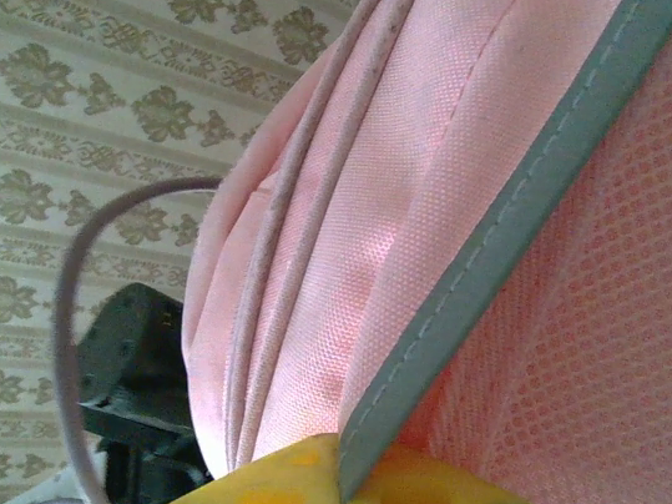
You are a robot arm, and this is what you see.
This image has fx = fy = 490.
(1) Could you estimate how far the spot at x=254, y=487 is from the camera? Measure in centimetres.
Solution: 6.9cm.
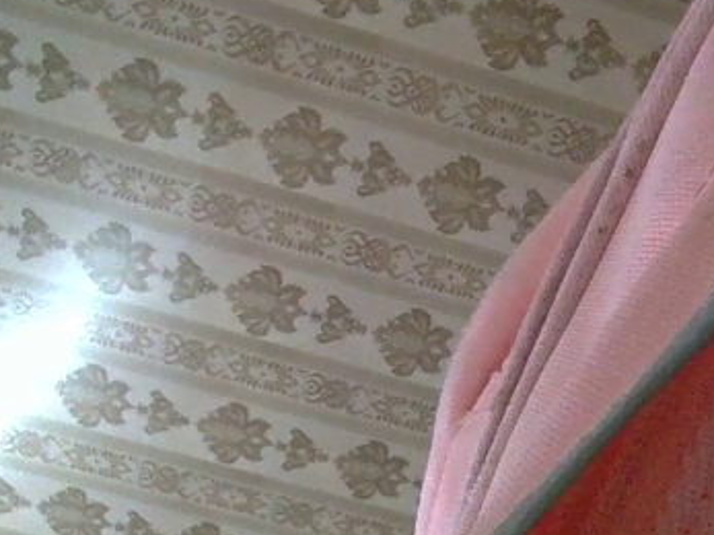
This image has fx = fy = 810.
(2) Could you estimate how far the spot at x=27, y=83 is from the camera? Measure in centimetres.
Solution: 67.9cm.
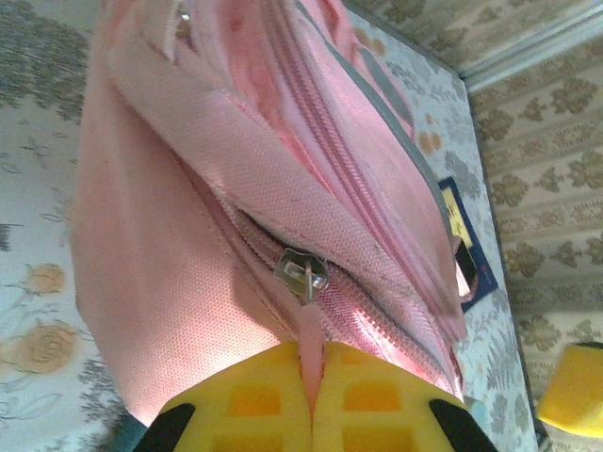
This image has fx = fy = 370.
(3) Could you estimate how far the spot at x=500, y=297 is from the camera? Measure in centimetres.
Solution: 65.6cm.
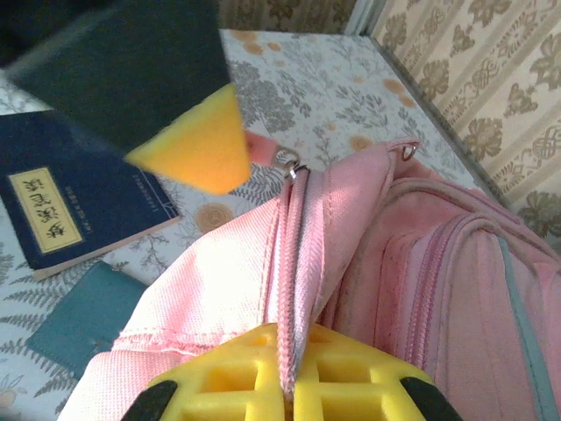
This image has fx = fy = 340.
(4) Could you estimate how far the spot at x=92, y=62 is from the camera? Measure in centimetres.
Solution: 8.3cm.
